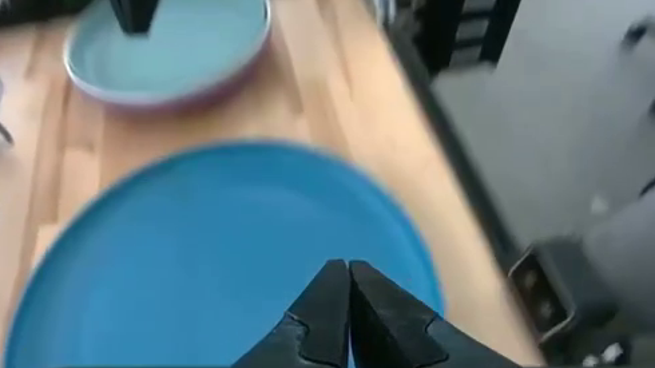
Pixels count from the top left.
the teal-green plate at pixel (x=167, y=35) side-to-side offset relative to the gripper: 15.2 centimetres to the left
Up/down (gripper camera) from the tool axis to the teal-green plate at pixel (x=167, y=35): up
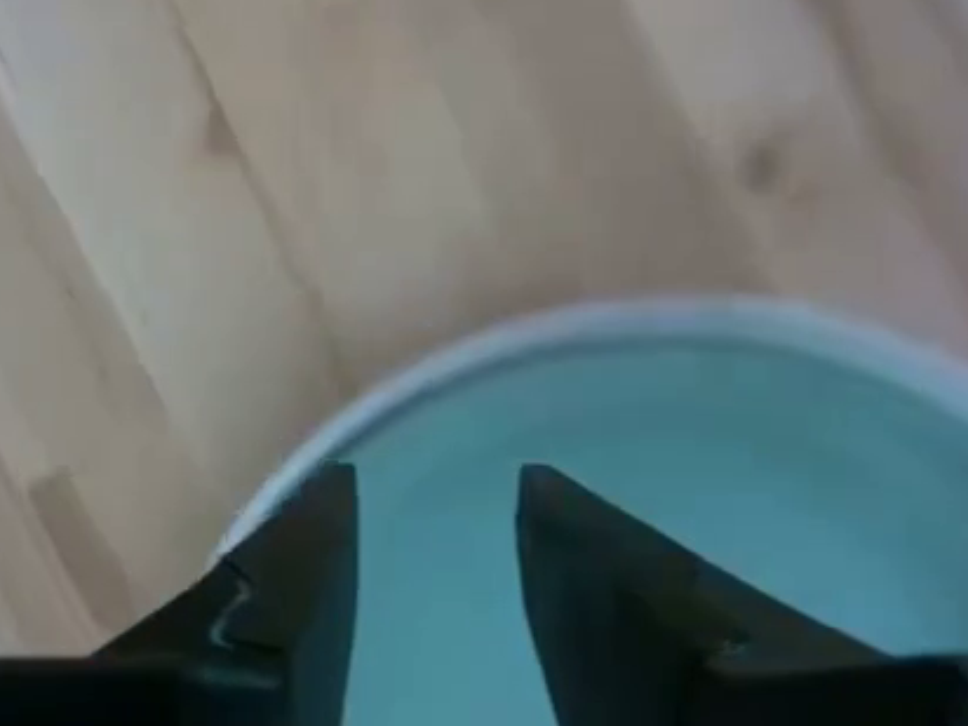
the teal-green plate at pixel (x=771, y=515) side-to-side offset relative to the gripper: 6.9 centimetres to the right
Up/down (gripper camera) from the tool axis to the teal-green plate at pixel (x=771, y=515): down
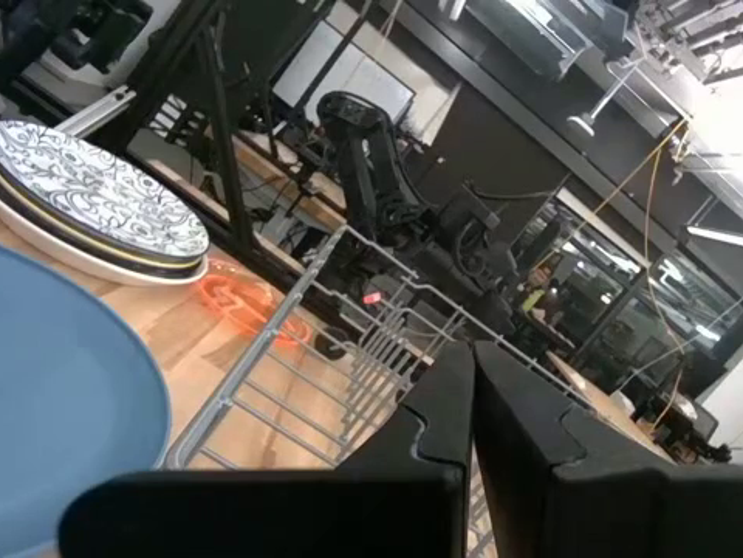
the blue plate at pixel (x=34, y=419) side-to-side offset relative to the gripper: 24.0 centimetres to the left
Up/down (gripper camera) from the tool axis to the blue plate at pixel (x=34, y=419): down
